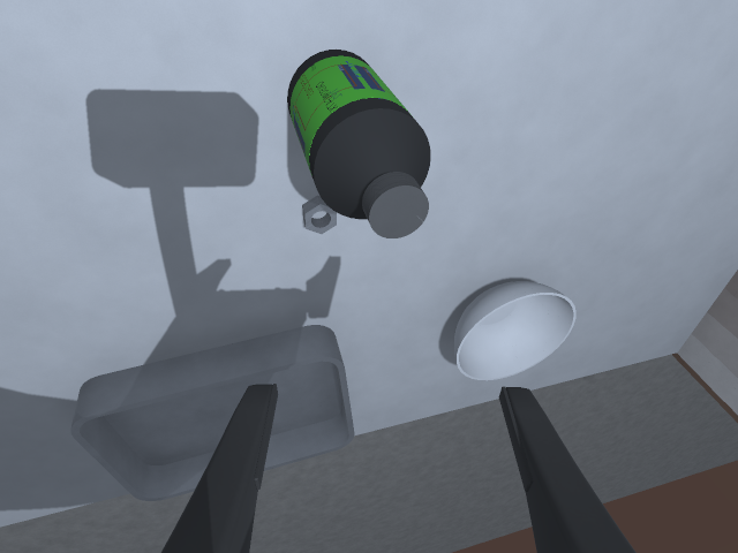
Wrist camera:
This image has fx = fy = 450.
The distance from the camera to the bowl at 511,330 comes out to 55.1 cm.
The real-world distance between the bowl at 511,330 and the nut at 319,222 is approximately 29.5 cm.
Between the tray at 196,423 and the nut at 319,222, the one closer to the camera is the nut.
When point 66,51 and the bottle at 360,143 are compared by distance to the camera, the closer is the bottle at 360,143.
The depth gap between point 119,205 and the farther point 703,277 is 28.4 cm.
